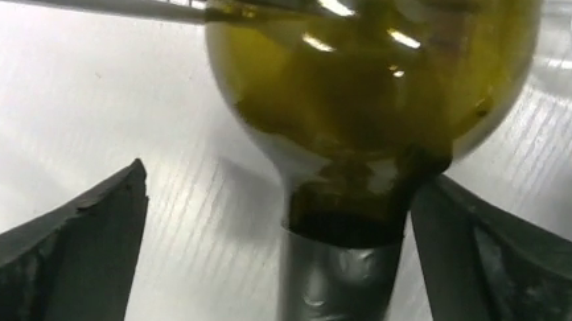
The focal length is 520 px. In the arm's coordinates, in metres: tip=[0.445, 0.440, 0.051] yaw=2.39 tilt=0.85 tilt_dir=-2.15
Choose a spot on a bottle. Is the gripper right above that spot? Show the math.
Bottle: pixel (369, 62)
Going straight down, the gripper lands at: (294, 164)
Gap right in the image ≈ 0.029 m
Gap up in the image ≈ 0.029 m
Image right, in the arm's axes = (cos(yaw), sin(yaw)) = (cos(2.39), sin(2.39)) = (-0.731, 0.683)
Image up, in the arm's axes = (-sin(yaw), cos(yaw)) = (-0.683, -0.731)
Move = gap right * image right + gap up * image up = 0.029 * (-0.731, 0.683) + 0.029 * (-0.683, -0.731) = (-0.041, -0.001) m
Goal = tip + move = (0.445, 0.440) + (-0.041, -0.001) = (0.404, 0.439) m
Distance to move = sqrt((-0.041)^2 + (-0.001)^2) = 0.041 m
Lined up (within 0.02 m)? 0.041 >= 0.02, so no
